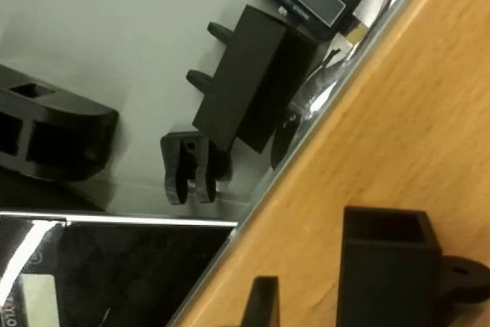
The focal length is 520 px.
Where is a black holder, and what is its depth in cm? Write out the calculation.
Pixel: (29, 126)
Endpoints: (5, 166), (39, 80)
Span in pixels = sqrt((39 - 5)^2 + (166 - 80)^2) = 92 px
Actual span: about 5.8 cm
Depth = focal length * actual span / span in pixels = 520 * 5.8 / 92 = 32.8 cm
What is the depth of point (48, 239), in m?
0.330
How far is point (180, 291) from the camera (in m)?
0.342
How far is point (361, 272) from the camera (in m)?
0.168
